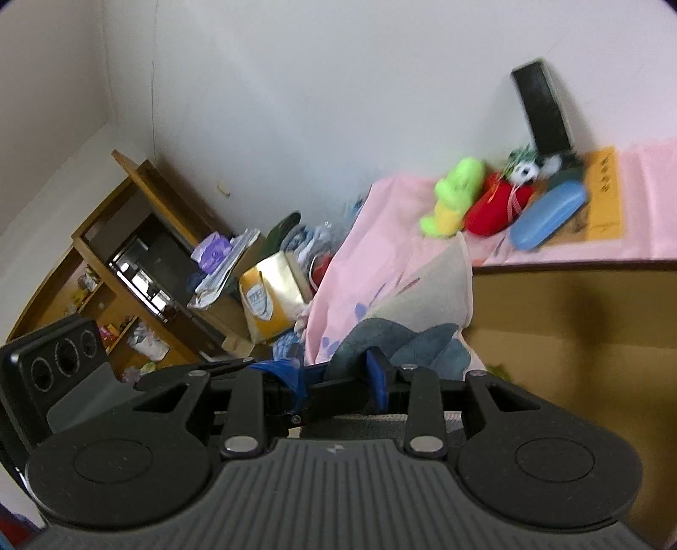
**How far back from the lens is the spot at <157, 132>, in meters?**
1.477 m.

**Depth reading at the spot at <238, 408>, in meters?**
0.069 m.

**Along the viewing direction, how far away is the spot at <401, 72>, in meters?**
0.536 m.

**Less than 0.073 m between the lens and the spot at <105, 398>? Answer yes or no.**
No.

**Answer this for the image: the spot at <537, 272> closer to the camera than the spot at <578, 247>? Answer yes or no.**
Yes.

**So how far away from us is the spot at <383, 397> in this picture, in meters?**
0.094 m.

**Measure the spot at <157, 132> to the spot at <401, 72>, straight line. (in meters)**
1.564 m.

